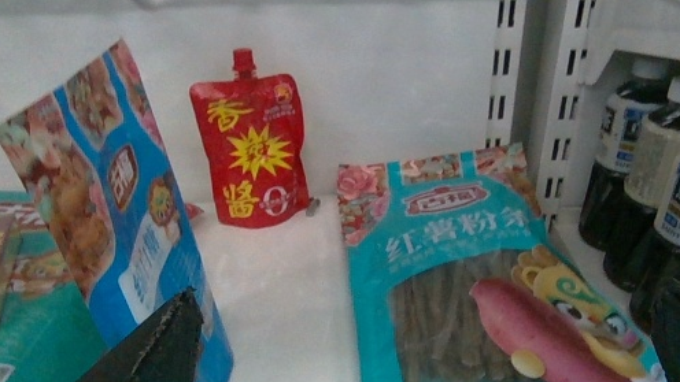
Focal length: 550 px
What forward advance puts the fingertips level with the teal noodle bag at 498,342? ~17.7 cm
What would it take, sideways and vertically, for the arm to point at the teal noodle bag at 498,342? 7.2 cm right, then 19.1 cm down
